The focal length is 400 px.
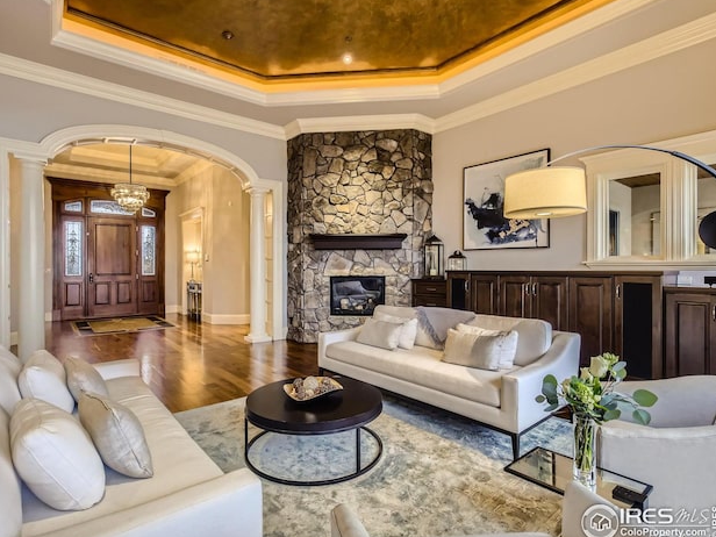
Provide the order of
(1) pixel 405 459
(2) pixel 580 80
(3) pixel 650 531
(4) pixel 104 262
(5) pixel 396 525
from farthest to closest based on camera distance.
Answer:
(4) pixel 104 262
(2) pixel 580 80
(1) pixel 405 459
(5) pixel 396 525
(3) pixel 650 531

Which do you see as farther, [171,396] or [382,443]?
[171,396]

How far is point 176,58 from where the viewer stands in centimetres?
485

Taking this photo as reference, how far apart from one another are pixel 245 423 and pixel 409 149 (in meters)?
4.79

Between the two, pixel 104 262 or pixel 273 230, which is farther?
pixel 104 262

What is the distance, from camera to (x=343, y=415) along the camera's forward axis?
2324 mm

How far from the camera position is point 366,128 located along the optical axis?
242 inches

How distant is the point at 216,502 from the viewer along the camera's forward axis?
123cm

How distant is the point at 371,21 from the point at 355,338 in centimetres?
336

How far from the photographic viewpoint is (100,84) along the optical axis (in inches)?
188

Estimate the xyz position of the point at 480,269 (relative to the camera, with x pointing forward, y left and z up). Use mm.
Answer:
(5648, -1727, -9)

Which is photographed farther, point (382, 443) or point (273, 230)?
point (273, 230)

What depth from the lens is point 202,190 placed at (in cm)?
883

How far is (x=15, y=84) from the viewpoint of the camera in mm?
4303

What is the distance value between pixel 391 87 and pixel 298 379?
13.9ft

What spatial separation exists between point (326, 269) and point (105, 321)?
18.3ft

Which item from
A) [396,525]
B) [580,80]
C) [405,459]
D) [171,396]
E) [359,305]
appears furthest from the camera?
[359,305]

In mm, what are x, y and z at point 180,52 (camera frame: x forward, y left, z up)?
(4780, 2138, 2597)

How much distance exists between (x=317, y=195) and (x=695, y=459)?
5.47 m

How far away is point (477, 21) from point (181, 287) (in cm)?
876

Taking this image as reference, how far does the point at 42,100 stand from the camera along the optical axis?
4.47 m

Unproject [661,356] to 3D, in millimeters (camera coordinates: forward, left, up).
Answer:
(3546, -2676, -774)

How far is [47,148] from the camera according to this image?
14.7 feet
